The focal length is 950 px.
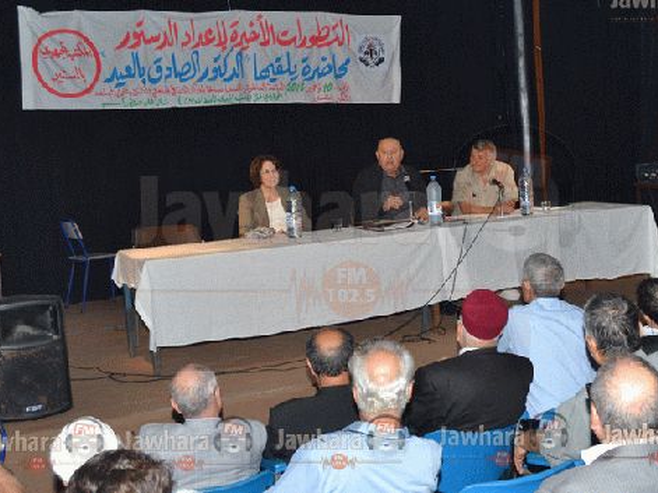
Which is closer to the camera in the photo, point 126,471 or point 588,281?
point 126,471

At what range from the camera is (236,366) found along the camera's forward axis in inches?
214

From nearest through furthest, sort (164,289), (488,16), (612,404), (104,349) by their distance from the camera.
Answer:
(612,404)
(164,289)
(104,349)
(488,16)

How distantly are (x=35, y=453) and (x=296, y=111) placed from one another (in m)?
4.82

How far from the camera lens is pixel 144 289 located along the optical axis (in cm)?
490

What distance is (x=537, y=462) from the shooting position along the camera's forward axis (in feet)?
8.58

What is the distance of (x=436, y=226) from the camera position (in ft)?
18.7

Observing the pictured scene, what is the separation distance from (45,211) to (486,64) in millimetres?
4351

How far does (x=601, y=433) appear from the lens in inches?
74.2

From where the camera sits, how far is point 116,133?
771 cm

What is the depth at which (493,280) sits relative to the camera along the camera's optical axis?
5824 mm

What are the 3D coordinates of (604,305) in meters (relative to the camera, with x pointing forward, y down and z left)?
(2.68, 0.17, -0.78)

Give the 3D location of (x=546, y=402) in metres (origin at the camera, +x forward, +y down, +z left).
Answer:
(3.11, 0.51, -0.71)

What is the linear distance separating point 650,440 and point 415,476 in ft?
1.63

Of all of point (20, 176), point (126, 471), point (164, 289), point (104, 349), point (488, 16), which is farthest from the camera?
point (488, 16)

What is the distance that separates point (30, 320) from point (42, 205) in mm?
3233

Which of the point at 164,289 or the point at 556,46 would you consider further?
the point at 556,46

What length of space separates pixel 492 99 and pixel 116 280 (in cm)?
497

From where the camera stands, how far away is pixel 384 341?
2.35 meters

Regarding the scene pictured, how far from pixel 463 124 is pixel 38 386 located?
5.64 metres

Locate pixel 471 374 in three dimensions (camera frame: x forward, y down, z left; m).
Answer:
(2.71, 0.37, -0.41)

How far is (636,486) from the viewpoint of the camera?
5.73 feet

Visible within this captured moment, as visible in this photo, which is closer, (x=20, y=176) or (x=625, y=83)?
(x=20, y=176)
